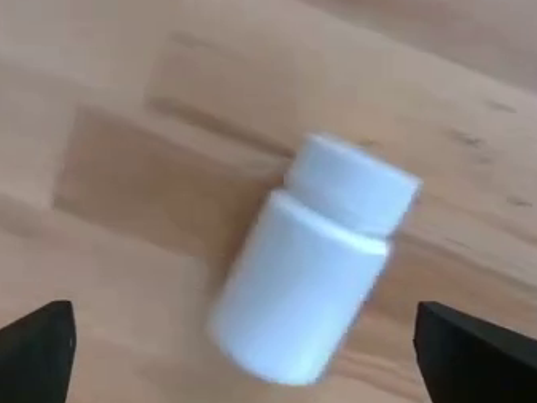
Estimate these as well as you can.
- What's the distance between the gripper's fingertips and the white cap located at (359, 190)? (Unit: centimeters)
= 5.4
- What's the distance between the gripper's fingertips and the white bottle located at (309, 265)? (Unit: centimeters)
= 4.2
